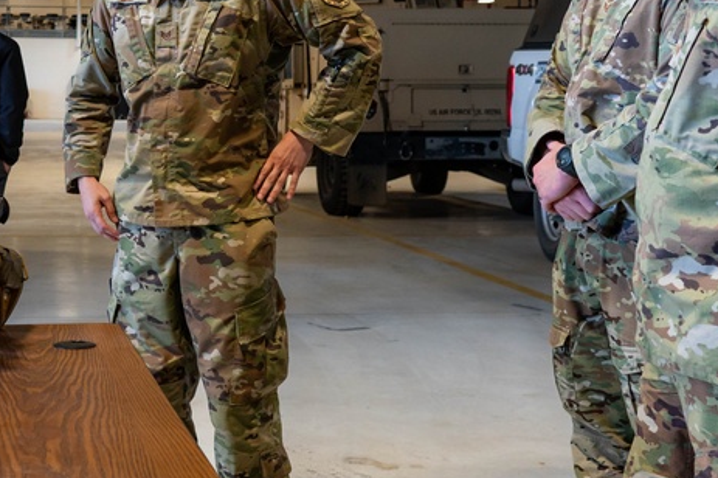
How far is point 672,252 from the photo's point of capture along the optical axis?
7.40 ft

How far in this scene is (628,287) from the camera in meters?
3.06

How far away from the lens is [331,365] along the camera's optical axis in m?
6.50

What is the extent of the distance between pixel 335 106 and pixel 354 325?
12.9ft

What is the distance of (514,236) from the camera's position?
38.0 ft

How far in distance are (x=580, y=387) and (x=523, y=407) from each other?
8.27 feet

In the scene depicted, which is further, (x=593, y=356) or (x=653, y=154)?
(x=593, y=356)

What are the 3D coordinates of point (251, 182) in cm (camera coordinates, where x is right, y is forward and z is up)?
(-26, 356, 14)

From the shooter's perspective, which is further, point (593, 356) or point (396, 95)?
point (396, 95)

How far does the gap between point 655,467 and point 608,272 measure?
29.4 inches

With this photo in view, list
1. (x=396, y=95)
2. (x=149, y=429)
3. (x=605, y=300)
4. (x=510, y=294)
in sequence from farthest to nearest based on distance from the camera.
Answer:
(x=396, y=95) → (x=510, y=294) → (x=605, y=300) → (x=149, y=429)

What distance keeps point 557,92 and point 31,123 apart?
34402 millimetres

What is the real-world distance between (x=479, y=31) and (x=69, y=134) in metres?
8.68

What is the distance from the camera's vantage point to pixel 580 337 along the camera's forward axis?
3304mm

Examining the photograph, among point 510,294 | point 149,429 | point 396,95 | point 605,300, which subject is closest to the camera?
point 149,429

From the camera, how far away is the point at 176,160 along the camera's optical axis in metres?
3.51

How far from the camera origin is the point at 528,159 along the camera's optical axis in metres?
3.38

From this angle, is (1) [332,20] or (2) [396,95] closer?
(1) [332,20]

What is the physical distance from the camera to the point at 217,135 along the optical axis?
11.6ft

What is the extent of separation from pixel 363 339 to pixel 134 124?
366 centimetres

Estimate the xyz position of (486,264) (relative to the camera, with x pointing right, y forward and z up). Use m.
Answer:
(0.84, 9.84, -0.17)

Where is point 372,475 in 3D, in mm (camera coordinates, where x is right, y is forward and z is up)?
(45, 4834, -774)

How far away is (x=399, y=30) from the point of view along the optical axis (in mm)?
11951
